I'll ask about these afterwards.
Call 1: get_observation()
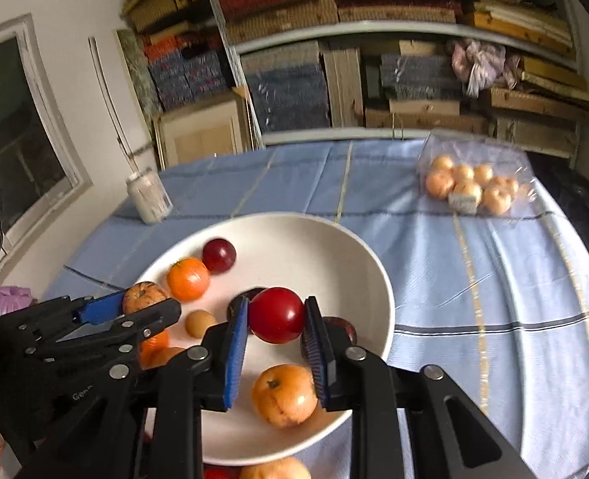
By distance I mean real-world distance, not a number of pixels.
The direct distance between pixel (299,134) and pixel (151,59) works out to 1.085 metres.
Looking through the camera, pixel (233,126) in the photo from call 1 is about 1.201 metres away.
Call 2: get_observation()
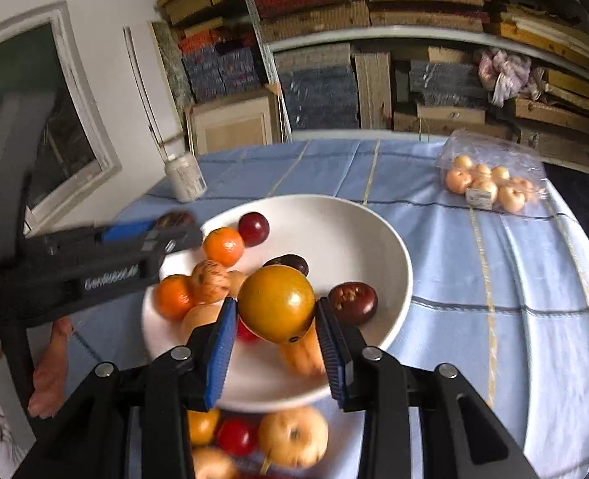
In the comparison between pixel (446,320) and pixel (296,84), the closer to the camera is pixel (446,320).
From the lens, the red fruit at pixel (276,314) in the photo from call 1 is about 0.111 metres away.
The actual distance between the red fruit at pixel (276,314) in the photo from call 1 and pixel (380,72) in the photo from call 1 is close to 1.206 metres.
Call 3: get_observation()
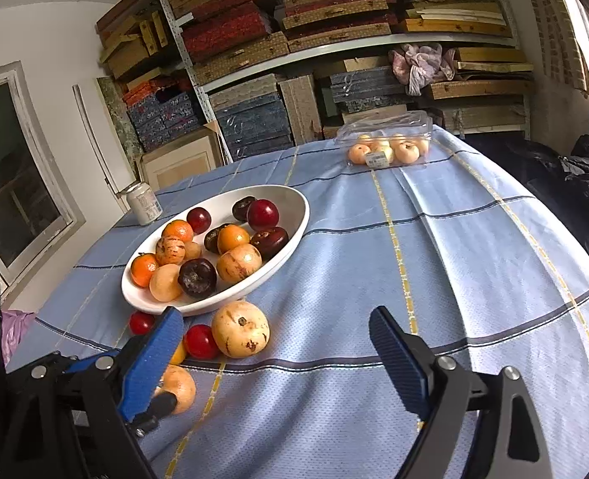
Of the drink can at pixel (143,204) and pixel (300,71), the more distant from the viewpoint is pixel (300,71).
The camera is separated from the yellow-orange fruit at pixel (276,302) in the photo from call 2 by 0.108 metres.
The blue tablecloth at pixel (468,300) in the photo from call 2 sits 0.201 metres from the camera.
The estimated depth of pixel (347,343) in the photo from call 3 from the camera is 0.181 metres.
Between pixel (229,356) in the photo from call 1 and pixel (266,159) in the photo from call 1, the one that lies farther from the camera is pixel (266,159) in the photo from call 1.
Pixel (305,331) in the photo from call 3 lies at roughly 0.201 metres from the camera.
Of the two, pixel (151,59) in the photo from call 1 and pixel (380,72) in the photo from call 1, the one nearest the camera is pixel (380,72) in the photo from call 1.
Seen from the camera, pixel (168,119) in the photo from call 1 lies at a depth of 1.264 metres.
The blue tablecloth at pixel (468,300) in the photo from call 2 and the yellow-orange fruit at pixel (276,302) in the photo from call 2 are 0.200 metres apart.
